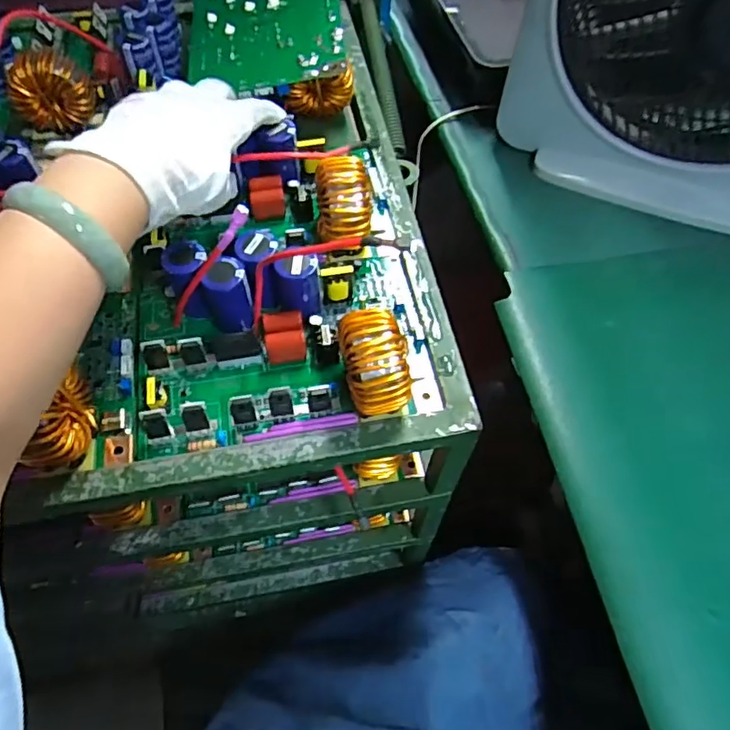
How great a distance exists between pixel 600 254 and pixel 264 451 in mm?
425

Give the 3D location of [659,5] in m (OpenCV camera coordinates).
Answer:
(0.257, -0.314, 0.502)

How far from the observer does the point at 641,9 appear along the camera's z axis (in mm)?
511

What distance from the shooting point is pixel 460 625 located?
550 millimetres

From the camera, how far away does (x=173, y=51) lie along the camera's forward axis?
1.772 ft

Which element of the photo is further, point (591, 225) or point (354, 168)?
point (591, 225)

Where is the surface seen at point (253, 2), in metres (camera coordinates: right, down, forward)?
(-0.103, -0.337, 0.535)

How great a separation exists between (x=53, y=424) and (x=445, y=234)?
0.539 meters

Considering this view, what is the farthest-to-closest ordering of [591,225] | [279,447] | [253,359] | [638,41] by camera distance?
[591,225] → [638,41] → [253,359] → [279,447]

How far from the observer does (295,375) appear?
0.399 metres

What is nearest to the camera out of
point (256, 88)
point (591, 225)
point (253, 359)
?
point (253, 359)

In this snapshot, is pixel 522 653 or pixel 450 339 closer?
pixel 450 339

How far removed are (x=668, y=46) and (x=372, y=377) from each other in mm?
436

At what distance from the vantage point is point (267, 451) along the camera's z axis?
36.3 cm

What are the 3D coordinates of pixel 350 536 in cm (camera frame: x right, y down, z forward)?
(-1.4, 17.1, 57.3)

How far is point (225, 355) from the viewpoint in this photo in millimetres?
385

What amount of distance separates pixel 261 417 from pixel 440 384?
122 mm

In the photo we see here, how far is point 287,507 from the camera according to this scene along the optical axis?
461mm

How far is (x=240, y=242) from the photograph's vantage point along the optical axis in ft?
1.273

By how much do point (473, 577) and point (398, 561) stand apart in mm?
101

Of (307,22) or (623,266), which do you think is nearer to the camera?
(307,22)

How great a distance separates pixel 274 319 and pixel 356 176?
0.121 metres

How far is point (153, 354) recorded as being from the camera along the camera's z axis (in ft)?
1.259
